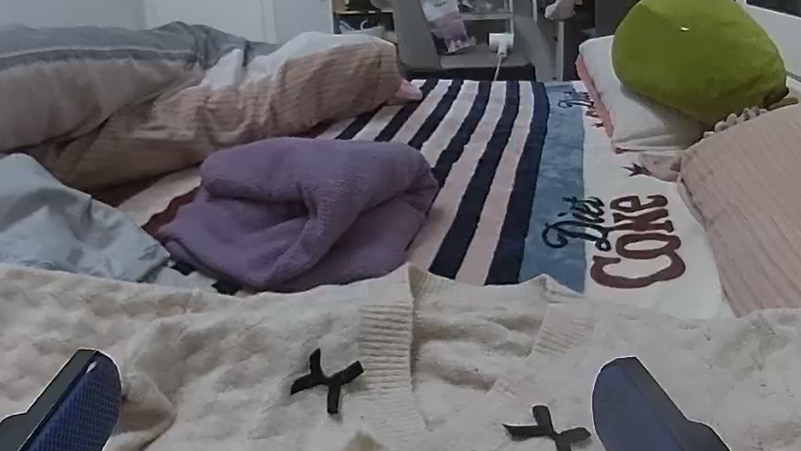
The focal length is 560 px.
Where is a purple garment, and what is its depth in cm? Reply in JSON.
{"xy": [282, 215], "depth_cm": 61.5}
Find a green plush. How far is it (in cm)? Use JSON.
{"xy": [692, 50], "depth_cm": 76.3}
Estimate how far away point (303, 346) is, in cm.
40.6
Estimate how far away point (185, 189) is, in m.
0.832
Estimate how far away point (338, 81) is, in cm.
108.4
